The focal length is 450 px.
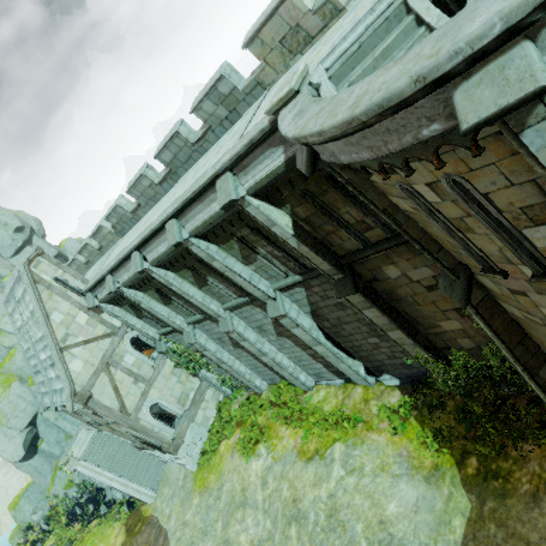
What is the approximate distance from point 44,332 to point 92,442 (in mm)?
11375

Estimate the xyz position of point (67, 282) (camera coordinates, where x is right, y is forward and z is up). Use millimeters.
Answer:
(-10906, 23640, -446)

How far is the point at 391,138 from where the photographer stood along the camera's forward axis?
5.78m

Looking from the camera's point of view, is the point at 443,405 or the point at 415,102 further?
the point at 443,405

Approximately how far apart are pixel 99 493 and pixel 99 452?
6.57 m

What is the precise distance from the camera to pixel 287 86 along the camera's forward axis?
29.4 feet

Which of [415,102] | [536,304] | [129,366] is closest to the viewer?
[415,102]

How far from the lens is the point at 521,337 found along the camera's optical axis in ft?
33.5

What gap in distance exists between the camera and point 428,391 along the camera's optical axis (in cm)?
1567

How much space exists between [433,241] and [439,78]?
4795 millimetres

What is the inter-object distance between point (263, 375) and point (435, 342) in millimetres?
10661

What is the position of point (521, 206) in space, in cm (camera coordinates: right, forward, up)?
(336, 617, 92)

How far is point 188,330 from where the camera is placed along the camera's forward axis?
21984 mm

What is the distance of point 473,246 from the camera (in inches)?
301

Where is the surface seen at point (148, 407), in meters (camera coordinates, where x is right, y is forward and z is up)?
(-6.66, 24.48, -7.06)

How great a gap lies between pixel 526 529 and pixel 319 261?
26.8 ft

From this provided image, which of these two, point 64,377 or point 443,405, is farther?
point 64,377

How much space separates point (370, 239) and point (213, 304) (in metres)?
8.64

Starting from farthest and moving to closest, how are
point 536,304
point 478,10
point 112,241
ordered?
point 112,241 → point 536,304 → point 478,10

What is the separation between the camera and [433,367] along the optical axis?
1451 centimetres

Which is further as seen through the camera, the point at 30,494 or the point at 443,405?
the point at 30,494

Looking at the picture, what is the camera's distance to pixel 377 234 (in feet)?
39.6

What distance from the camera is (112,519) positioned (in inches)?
1157
